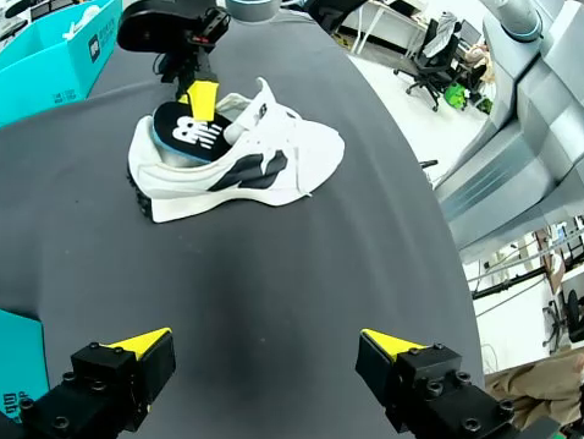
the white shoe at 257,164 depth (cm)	27.5
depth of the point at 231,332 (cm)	25.1
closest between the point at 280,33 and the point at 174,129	point at 174,129
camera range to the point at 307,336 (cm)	27.3
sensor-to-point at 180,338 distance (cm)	23.1
